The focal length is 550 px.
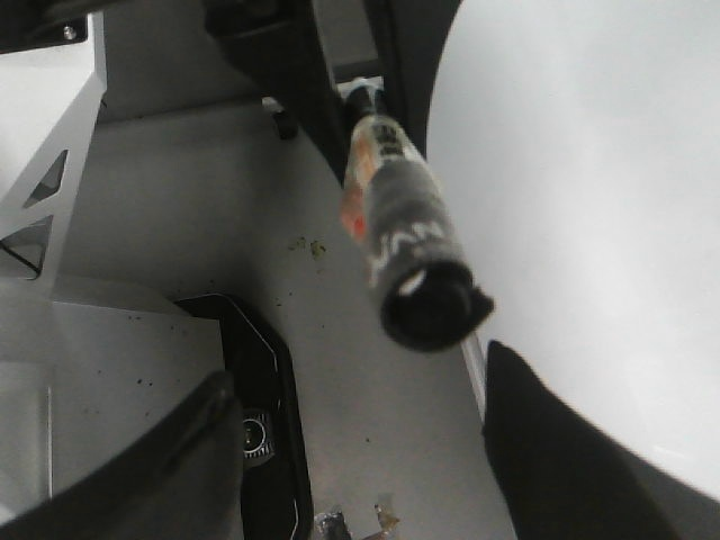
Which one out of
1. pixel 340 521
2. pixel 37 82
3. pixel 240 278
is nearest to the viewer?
pixel 37 82

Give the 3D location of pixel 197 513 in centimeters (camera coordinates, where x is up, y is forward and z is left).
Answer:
(-4.0, 8.7, 2.5)

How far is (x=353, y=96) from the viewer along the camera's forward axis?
176 millimetres

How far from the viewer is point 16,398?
0.430 metres

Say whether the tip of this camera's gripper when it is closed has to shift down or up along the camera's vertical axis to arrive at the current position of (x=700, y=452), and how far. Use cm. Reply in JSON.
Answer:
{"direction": "down", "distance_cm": 6.6}

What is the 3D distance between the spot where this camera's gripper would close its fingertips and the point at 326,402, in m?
0.951

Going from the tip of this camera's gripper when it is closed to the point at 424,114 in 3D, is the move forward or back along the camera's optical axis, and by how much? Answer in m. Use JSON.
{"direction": "forward", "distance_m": 0.055}

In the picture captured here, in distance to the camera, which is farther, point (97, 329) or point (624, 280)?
point (97, 329)

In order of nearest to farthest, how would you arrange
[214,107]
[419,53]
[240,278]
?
[419,53]
[240,278]
[214,107]

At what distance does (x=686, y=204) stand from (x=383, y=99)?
203 millimetres

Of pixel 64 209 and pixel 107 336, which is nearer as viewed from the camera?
pixel 64 209

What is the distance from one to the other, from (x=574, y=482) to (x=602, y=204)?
285 mm

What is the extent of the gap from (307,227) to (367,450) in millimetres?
451

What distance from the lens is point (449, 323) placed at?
9.7 cm

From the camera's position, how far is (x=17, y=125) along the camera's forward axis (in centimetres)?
40.6

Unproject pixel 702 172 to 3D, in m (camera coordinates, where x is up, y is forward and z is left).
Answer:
(0.043, 0.282, -0.174)

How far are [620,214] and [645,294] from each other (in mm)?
47

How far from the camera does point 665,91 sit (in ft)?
0.975

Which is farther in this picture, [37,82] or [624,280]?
[37,82]

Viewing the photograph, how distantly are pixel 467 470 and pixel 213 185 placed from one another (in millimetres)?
757

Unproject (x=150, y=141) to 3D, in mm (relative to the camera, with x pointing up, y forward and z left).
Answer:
(254, 1220, 452)

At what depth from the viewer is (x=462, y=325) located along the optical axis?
9.7 cm

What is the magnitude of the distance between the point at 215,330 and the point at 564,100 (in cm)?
65.7

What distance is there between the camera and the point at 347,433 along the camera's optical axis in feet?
3.331

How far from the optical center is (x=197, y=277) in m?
1.116

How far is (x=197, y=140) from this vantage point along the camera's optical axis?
122.0 centimetres

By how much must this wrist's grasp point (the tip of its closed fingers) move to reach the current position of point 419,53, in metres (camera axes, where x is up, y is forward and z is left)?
(0.087, 0.034, -0.014)
